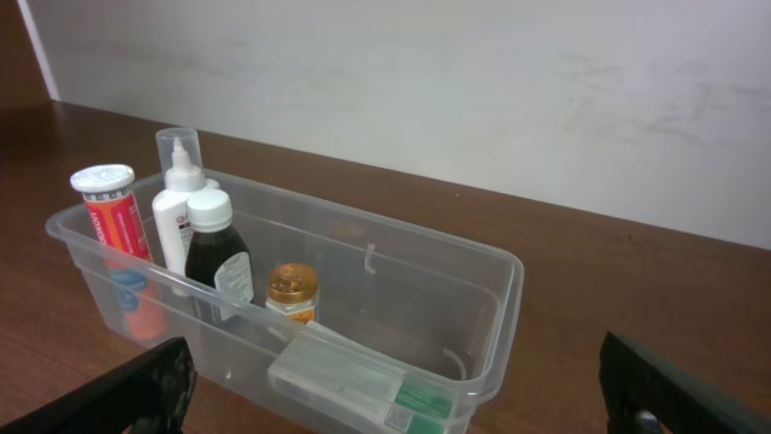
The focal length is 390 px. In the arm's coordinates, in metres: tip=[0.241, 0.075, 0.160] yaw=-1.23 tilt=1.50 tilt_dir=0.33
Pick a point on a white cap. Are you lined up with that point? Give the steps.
White cap: at (103, 179)
Spot straight below the gripper: below the image
Gap right in the image ≈ -0.179 m
Gap up in the image ≈ 0.164 m
Image right, in the arm's axes = (cos(yaw), sin(yaw)) = (cos(-1.23), sin(-1.23)) = (0.334, -0.942)
Image up, in the arm's axes = (-sin(yaw), cos(yaw)) = (0.942, 0.334)
Move = gap right × image right + gap up × image up = -0.179 × (0.334, -0.942) + 0.164 × (0.942, 0.334) = (0.095, 0.223) m
New position = tip + move = (0.241, 0.075) + (0.095, 0.223) = (0.336, 0.298) m
Distance to move = √(0.095² + 0.223²) = 0.242 m
Lined up (within 0.02 m)? 0.242 ≥ 0.02, so no
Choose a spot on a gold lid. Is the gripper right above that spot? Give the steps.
Gold lid: at (292, 289)
Spot straight below the gripper: below the image
Gap right in the image ≈ -0.064 m
Gap up in the image ≈ 0.179 m
Image right, in the arm's axes = (cos(yaw), sin(yaw)) = (cos(-1.23), sin(-1.23)) = (0.334, -0.942)
Image up, in the arm's axes = (-sin(yaw), cos(yaw)) = (0.942, 0.334)
Move = gap right × image right + gap up × image up = -0.064 × (0.334, -0.942) + 0.179 × (0.942, 0.334) = (0.147, 0.120) m
New position = tip + move = (0.241, 0.075) + (0.147, 0.120) = (0.388, 0.195) m
Distance to move = √(0.147² + 0.120²) = 0.190 m
Lined up (within 0.02 m)? 0.190 ≥ 0.02, so no
